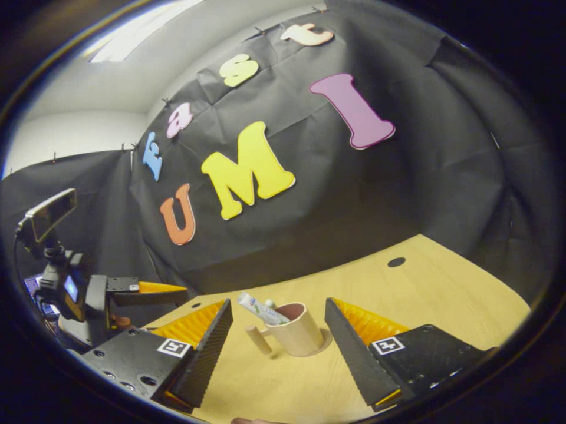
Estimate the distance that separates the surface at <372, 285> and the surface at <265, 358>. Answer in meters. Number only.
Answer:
0.318
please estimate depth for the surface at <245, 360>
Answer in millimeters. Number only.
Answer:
283
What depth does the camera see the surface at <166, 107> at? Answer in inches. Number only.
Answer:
35.0
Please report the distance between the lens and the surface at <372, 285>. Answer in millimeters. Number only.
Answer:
416
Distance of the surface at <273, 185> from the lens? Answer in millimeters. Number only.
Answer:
664
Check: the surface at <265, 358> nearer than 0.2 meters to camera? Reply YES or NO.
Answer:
NO
